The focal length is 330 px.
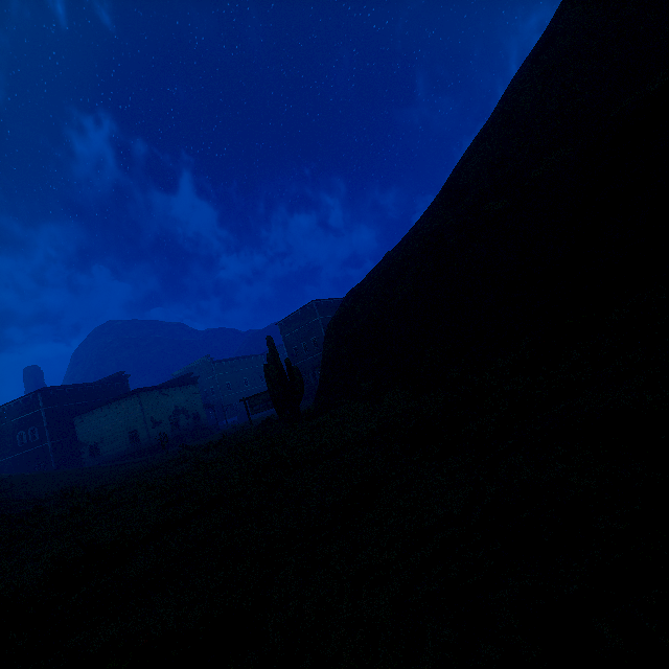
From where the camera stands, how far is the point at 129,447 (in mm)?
37500

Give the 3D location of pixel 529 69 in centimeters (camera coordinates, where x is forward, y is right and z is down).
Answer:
(1216, 708, -963)

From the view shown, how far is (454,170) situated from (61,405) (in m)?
48.8

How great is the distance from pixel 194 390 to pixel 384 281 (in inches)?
1534

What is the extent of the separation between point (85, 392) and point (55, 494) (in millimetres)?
29725

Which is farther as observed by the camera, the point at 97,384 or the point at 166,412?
the point at 97,384

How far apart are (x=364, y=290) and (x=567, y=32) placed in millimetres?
11218

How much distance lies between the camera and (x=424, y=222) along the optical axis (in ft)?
49.6

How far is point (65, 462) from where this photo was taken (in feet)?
127

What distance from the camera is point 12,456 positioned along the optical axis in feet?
129

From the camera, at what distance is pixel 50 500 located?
740 inches

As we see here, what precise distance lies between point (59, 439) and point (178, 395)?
44.0ft

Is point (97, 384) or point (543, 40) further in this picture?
point (97, 384)

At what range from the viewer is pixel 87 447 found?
39.1m

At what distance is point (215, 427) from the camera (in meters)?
47.5

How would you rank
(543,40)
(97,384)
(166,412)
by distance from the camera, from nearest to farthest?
(543,40), (166,412), (97,384)

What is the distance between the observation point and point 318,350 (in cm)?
4066

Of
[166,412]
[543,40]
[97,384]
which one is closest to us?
[543,40]

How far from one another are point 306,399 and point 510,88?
35381 millimetres

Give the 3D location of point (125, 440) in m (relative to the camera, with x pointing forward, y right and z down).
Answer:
(37.66, -23.48, 11.94)

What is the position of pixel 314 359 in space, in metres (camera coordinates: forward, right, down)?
(41.38, -2.52, 3.04)

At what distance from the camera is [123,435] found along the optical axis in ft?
124
